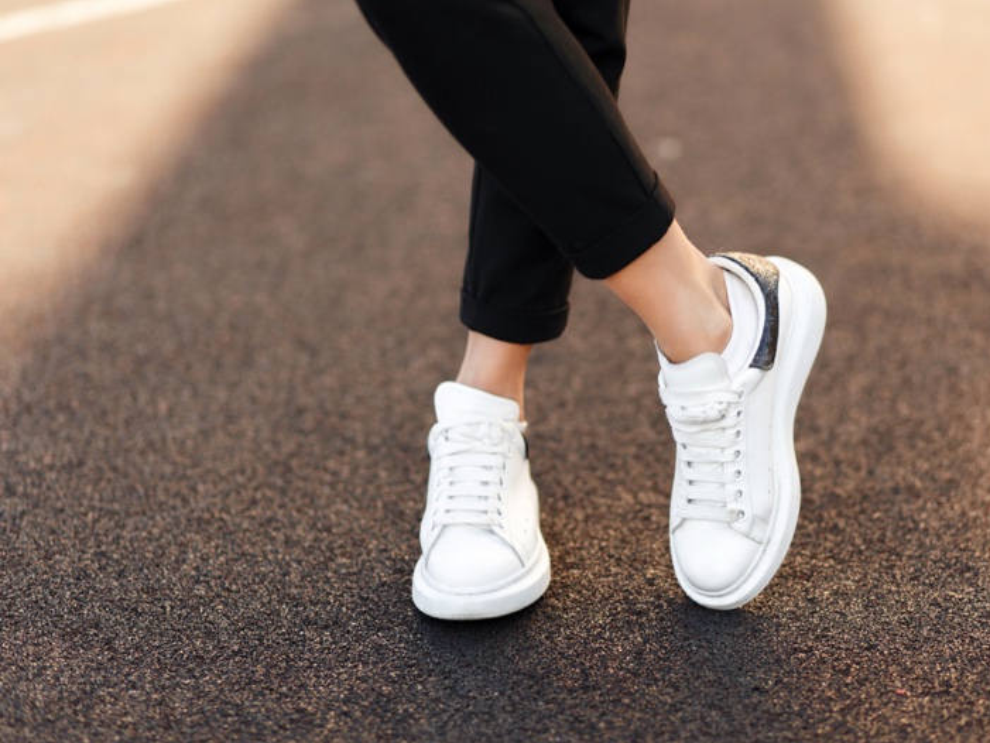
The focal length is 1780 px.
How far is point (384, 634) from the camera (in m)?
1.368
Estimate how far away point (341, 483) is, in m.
1.570
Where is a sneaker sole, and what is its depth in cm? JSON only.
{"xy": [784, 418], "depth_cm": 138.6}
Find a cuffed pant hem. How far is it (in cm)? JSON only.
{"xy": [511, 322], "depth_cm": 140.3}
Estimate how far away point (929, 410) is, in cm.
163.1
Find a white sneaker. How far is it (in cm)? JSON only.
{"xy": [742, 440], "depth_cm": 135.9}
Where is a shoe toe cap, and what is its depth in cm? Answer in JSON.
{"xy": [470, 558], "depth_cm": 136.6}
